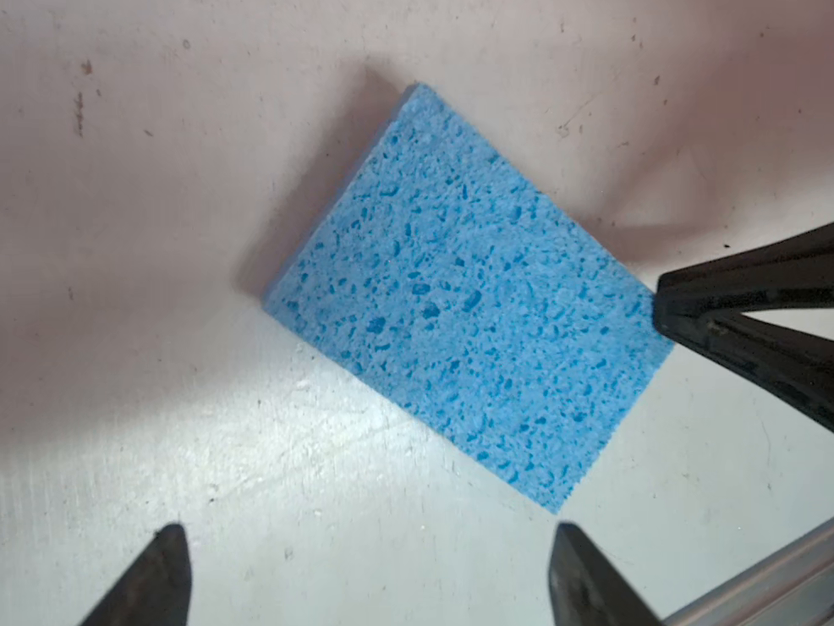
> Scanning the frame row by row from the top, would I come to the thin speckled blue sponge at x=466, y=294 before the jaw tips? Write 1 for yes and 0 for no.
1
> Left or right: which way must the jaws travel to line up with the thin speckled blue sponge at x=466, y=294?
right
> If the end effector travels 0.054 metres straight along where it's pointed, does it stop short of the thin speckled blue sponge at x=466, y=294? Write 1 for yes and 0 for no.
1
